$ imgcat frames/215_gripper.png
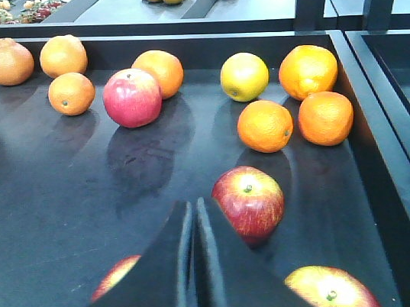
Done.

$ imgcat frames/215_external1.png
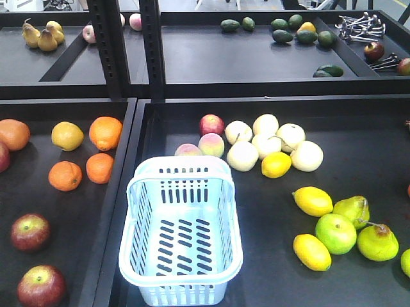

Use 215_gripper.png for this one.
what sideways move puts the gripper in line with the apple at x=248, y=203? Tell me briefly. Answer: Approximately 55 millimeters to the right.
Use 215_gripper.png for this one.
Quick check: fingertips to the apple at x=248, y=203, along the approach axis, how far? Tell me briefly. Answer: Approx. 204 millimeters.
